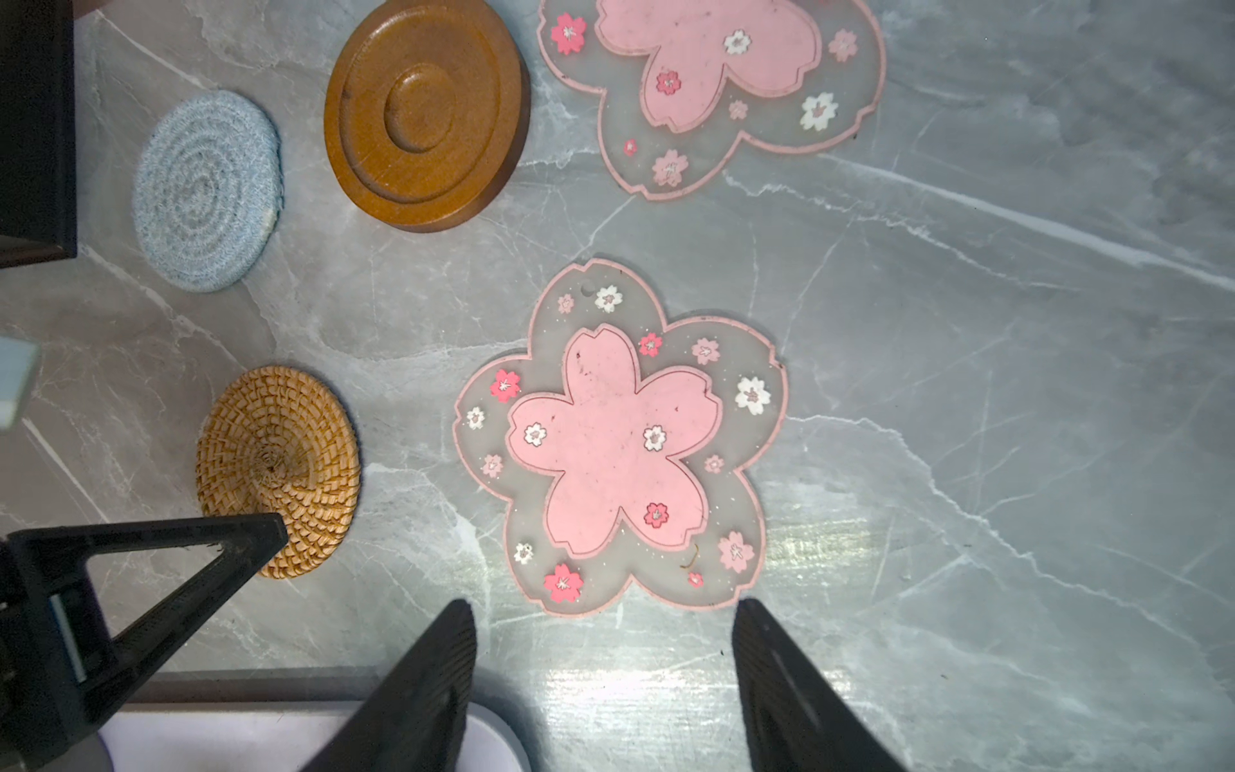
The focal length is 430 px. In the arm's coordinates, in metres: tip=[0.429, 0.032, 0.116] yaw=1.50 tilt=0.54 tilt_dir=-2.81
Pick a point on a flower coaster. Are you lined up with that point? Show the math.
Flower coaster: pixel (615, 427)
Where the gripper would land: (658, 504)
Gap right in the picture ~ -0.020 m
Gap up in the picture ~ 0.032 m
Picture right, in the arm's axes = (cos(yaw), sin(yaw)) = (cos(1.50), sin(1.50)) = (0.071, 0.997)
Picture up, in the arm's axes = (-sin(yaw), cos(yaw)) = (-0.997, 0.071)
Move = gap right * picture right + gap up * picture up = -0.020 * (0.071, 0.997) + 0.032 * (-0.997, 0.071) = (-0.033, -0.018) m
Goal = tip + move = (0.429, 0.032) + (-0.033, -0.018) = (0.396, 0.014) m
Distance to move = sqrt((-0.033)**2 + (-0.018)**2) = 0.038 m
Lined up (within 0.02 m)? 0.038 >= 0.02, so no
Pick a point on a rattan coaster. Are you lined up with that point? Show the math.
Rattan coaster: pixel (276, 446)
Where the gripper would land: (658, 504)
Gap right in the picture ~ -0.210 m
Gap up in the picture ~ 0.017 m
Picture right, in the arm's axes = (cos(yaw), sin(yaw)) = (cos(1.50), sin(1.50)) = (0.071, 0.997)
Picture up, in the arm's axes = (-sin(yaw), cos(yaw)) = (-0.997, 0.071)
Move = gap right * picture right + gap up * picture up = -0.210 * (0.071, 0.997) + 0.017 * (-0.997, 0.071) = (-0.032, -0.208) m
Goal = tip + move = (0.429, 0.032) + (-0.032, -0.208) = (0.397, -0.176) m
Distance to move = sqrt((-0.032)**2 + (-0.208)**2) = 0.210 m
Lined up (within 0.02 m)? 0.210 >= 0.02, so no
